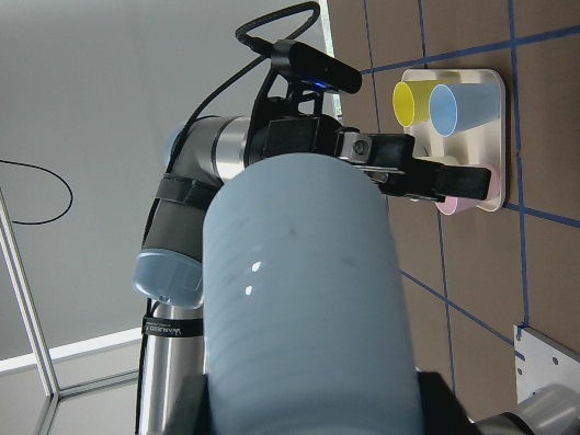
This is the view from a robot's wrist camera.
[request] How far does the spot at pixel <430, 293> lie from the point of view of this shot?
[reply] 112 centimetres.
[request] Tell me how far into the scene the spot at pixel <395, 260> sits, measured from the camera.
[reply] 16 centimetres.
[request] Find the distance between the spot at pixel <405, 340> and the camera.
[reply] 14 centimetres.
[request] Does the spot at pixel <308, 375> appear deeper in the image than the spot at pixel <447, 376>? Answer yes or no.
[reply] No.
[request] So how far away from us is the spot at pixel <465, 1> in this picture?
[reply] 79 centimetres.
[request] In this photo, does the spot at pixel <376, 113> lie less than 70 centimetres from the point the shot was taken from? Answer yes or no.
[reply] No.
